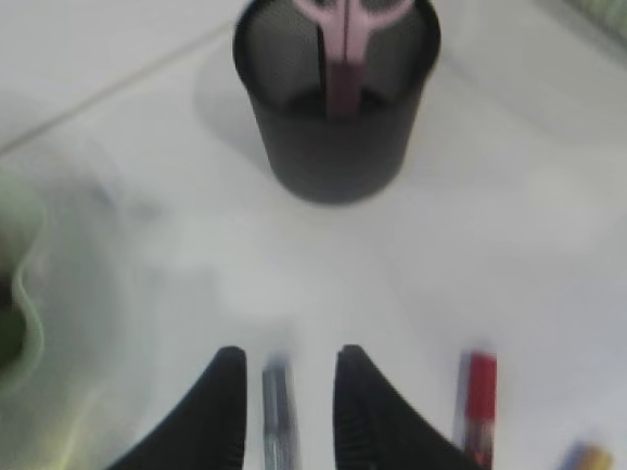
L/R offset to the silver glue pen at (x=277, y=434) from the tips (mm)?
5 mm left.
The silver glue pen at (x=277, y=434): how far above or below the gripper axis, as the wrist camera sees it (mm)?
107 mm down.
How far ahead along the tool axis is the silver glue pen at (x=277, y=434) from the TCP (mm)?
113 mm.
